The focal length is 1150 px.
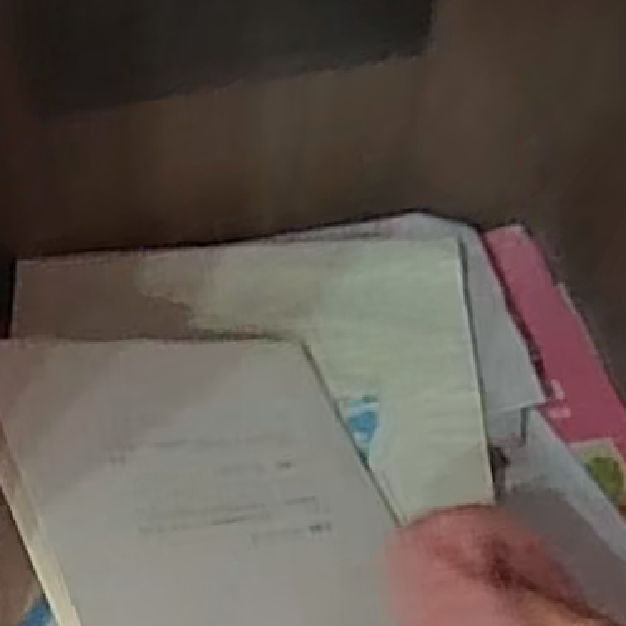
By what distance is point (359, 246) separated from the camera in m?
0.556

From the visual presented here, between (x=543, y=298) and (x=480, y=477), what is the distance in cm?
14.5

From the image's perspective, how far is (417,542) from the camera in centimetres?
36.0

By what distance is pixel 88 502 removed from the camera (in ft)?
1.257

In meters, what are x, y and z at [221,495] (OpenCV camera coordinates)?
(-0.034, 0.068, 0.423)

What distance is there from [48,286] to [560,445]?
0.814ft

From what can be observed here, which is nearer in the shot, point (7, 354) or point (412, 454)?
point (7, 354)

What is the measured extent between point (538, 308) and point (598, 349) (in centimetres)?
4.1

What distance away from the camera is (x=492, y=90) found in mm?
561

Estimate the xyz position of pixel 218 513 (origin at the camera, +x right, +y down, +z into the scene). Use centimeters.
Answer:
(-3.5, 7.4, 41.6)

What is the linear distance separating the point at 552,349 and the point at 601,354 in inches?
1.39

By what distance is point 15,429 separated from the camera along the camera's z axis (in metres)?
0.382

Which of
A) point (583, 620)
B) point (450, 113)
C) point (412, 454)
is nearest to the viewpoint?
point (583, 620)

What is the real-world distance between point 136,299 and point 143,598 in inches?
7.46

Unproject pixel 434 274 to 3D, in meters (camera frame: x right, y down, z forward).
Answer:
(0.056, -0.017, 0.550)

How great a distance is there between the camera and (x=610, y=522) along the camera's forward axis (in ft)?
1.688

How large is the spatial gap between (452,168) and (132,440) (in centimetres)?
25.4

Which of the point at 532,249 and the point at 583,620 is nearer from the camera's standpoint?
the point at 583,620

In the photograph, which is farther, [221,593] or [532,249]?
[532,249]

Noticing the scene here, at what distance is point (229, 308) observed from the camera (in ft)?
1.733

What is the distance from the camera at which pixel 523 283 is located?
610 mm

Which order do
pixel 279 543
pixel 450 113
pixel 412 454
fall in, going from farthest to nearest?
1. pixel 450 113
2. pixel 412 454
3. pixel 279 543

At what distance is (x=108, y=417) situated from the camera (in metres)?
0.412
